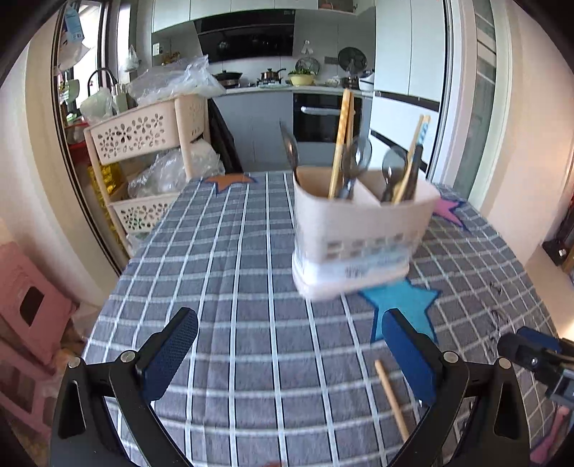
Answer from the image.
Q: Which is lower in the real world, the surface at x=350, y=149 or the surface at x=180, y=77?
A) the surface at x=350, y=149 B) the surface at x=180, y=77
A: A) the surface at x=350, y=149
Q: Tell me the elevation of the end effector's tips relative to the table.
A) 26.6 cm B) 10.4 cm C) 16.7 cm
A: B) 10.4 cm
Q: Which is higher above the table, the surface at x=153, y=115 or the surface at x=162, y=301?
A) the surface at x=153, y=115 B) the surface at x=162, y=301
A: A) the surface at x=153, y=115
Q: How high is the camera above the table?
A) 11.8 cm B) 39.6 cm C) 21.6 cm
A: C) 21.6 cm
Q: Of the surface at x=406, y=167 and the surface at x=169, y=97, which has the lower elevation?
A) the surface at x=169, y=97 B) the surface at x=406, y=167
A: B) the surface at x=406, y=167
